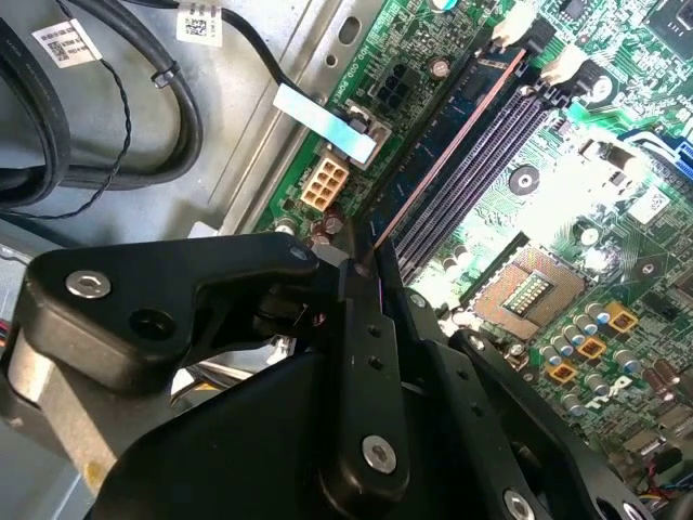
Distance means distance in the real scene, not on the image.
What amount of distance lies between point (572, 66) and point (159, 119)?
0.483ft

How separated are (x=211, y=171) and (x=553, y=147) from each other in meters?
0.135

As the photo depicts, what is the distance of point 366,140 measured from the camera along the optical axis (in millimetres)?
136

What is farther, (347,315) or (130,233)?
(130,233)

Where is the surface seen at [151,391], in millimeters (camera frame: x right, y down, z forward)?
(-31, 21, 68)

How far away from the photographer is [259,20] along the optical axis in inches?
5.93

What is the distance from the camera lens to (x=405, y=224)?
0.554 ft

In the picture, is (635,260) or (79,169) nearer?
(79,169)

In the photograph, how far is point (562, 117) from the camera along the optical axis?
0.511ft

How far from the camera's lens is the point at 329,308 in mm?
109

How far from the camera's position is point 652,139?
14.5 centimetres

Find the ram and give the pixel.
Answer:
[454,146]

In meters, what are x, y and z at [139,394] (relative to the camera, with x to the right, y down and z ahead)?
(-0.032, 0.021, 0.066)

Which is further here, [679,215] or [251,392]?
[679,215]

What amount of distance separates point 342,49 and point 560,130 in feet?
0.279

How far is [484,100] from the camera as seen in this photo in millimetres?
123

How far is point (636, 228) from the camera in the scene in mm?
178
